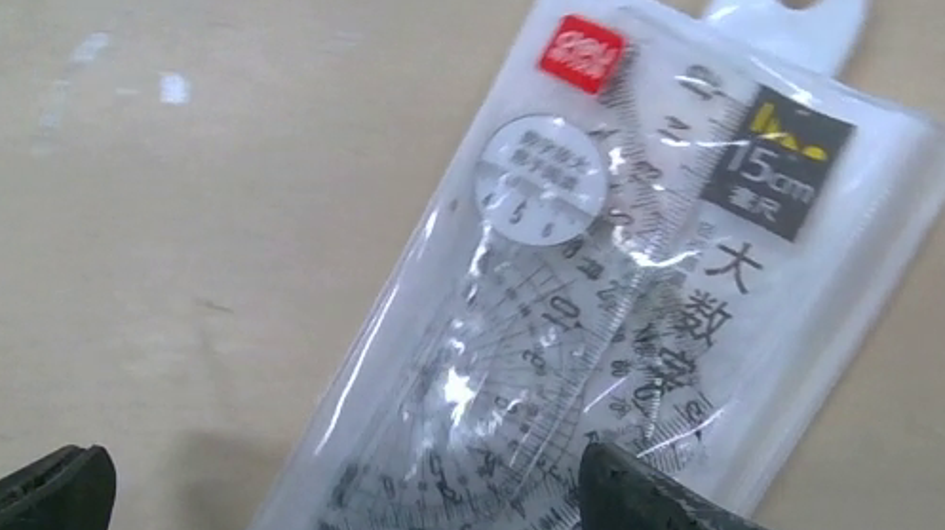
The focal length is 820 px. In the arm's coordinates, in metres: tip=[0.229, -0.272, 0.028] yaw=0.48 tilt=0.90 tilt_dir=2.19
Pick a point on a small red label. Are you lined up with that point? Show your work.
Small red label: pixel (580, 57)
Spot straight below the gripper: (357, 456)
Offset right in the image ≈ 0.044 m
Offset up in the image ≈ 0.078 m
Image right, in the arm's axes = (cos(yaw), sin(yaw)) = (cos(0.48), sin(0.48)) = (0.887, 0.462)
Image up, in the arm's axes = (-sin(yaw), cos(yaw)) = (-0.462, 0.887)
Move = offset right × image right + offset up × image up = 0.044 × (0.887, 0.462) + 0.078 × (-0.462, 0.887) = (0.003, 0.090) m
Goal = tip + move = (0.229, -0.272) + (0.003, 0.090) = (0.232, -0.182) m
Distance to move = √(0.003² + 0.090²) = 0.090 m
Lined up (within 0.02 m)? 0.090 ≥ 0.02, so no
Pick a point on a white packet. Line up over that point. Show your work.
White packet: pixel (687, 204)
Spot straight below the gripper: (357, 456)
Offset right in the image ≈ 0.064 m
Offset up in the image ≈ 0.049 m
Image right, in the arm's axes = (cos(yaw), sin(yaw)) = (cos(0.48), sin(0.48)) = (0.887, 0.462)
Image up, in the arm's axes = (-sin(yaw), cos(yaw)) = (-0.462, 0.887)
Move = offset right × image right + offset up × image up = 0.064 × (0.887, 0.462) + 0.049 × (-0.462, 0.887) = (0.034, 0.073) m
Goal = tip + move = (0.229, -0.272) + (0.034, 0.073) = (0.263, -0.199) m
Distance to move = √(0.034² + 0.073²) = 0.081 m
Lined up to begin with (within 0.02 m)? 0.081 ≥ 0.02, so no
